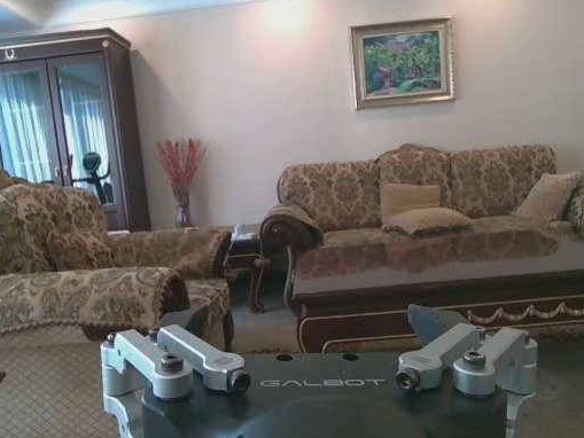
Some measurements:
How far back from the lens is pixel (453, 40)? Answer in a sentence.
Along the camera's viewing axis, pixel (453, 40) is 361 cm out.
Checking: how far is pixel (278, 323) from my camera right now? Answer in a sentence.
Looking through the camera, pixel (278, 323) is about 284 cm away.
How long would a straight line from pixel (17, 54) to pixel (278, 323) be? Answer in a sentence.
A string stretched from pixel (17, 54) to pixel (278, 323) would measure 278 cm.
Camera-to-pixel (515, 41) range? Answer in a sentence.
The camera depth at pixel (515, 41) is 360 cm.
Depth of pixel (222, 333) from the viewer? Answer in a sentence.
The range from the camera to pixel (222, 333) is 230 cm.
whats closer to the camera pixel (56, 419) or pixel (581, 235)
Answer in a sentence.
Measured from the camera, the closer of pixel (56, 419) and pixel (581, 235) is pixel (56, 419).
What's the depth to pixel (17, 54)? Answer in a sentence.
The depth of pixel (17, 54) is 331 cm.
